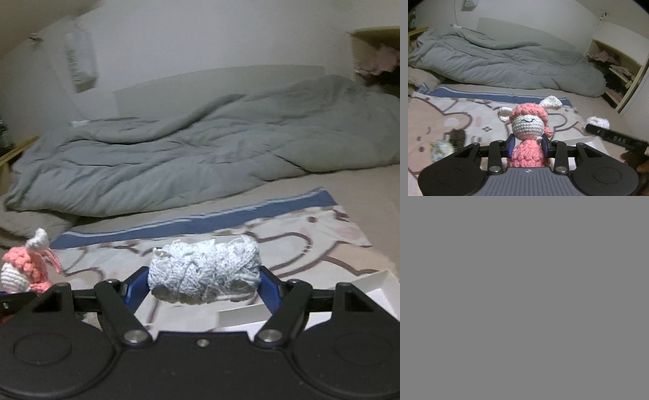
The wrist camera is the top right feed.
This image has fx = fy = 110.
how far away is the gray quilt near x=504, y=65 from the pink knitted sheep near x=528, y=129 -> Approximately 67 cm.
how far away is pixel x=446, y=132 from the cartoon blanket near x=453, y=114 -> Approximately 9 cm.
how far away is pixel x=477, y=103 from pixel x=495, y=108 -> Approximately 9 cm.
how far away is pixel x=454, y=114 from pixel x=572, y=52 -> Approximately 121 cm.
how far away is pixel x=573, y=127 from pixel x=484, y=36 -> Approximately 101 cm.
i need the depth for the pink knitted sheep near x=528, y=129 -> Approximately 13 cm.
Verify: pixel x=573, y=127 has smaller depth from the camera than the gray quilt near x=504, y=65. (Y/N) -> Y.
